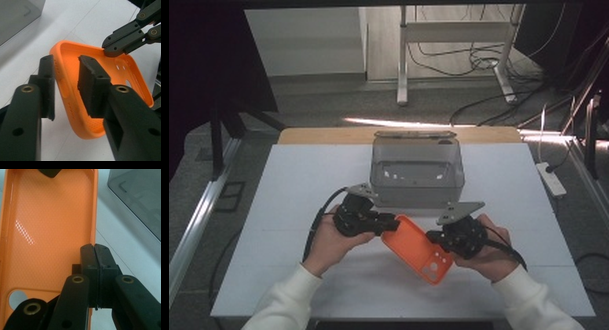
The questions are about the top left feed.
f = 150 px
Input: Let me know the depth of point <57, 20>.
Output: approx. 287 mm
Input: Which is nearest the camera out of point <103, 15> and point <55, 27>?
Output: point <55, 27>
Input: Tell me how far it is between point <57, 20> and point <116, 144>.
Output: approx. 271 mm
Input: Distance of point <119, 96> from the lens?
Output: approx. 72 mm
